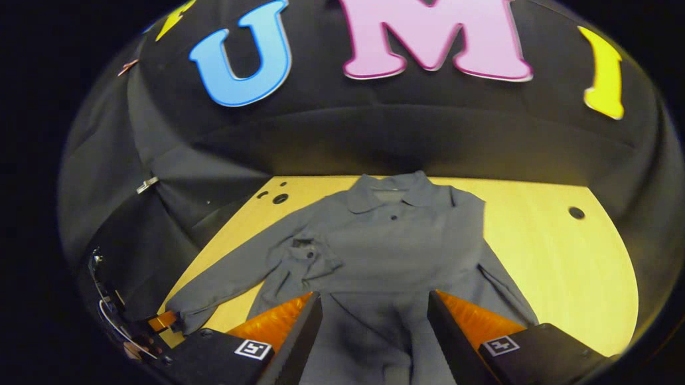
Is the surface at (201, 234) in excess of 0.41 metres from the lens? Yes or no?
yes
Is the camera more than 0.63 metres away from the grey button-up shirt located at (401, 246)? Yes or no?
no
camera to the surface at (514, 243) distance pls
0.307 metres
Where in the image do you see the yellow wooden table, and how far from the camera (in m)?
(539, 246), 0.272 metres
